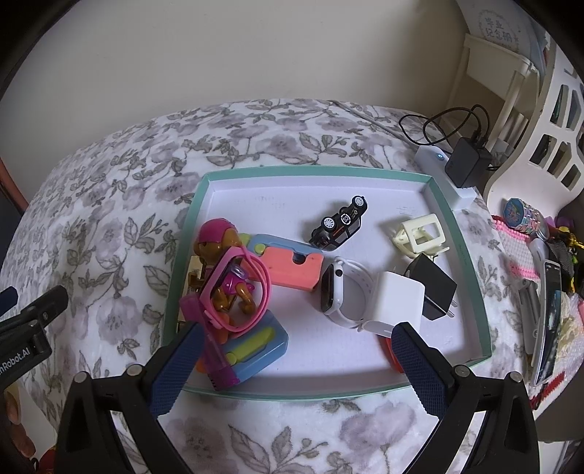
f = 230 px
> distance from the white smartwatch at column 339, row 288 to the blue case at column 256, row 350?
Roughly 80 millimeters.
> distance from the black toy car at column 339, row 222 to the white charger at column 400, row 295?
Roughly 86 millimeters.
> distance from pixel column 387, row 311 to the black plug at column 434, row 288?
Roughly 66 millimeters.
